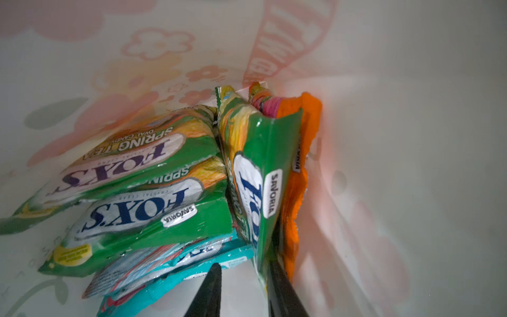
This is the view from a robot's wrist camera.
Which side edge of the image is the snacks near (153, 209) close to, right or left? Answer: left
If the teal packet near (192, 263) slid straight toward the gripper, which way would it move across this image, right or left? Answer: right
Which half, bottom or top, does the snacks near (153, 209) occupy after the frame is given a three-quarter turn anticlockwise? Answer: top
